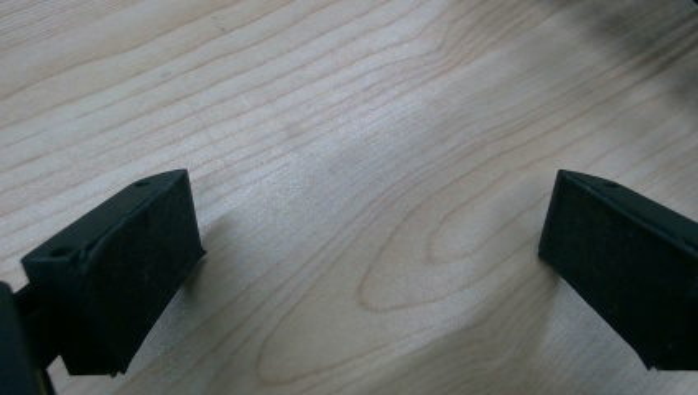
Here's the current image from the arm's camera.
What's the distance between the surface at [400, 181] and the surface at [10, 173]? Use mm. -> Approximately 142mm.
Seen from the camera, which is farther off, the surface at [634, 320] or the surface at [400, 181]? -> It's the surface at [400, 181].
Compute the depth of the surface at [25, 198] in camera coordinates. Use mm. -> About 126mm.
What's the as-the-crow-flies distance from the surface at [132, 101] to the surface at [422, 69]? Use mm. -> ~118mm
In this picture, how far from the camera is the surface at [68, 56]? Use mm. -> Its depth is about 145mm.
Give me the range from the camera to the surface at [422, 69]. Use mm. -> 151mm, roughly.
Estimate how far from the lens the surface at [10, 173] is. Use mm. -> Roughly 129mm from the viewpoint.
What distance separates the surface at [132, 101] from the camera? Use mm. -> The surface at [132, 101] sits about 141mm away.
